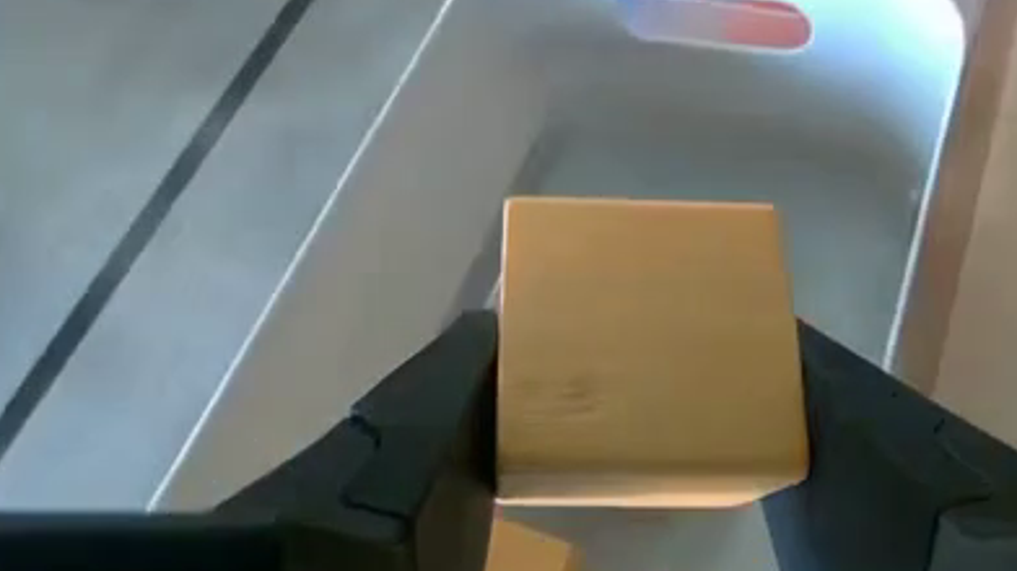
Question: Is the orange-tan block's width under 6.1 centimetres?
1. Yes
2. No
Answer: 1

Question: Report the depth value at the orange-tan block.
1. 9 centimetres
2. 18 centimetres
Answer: 1

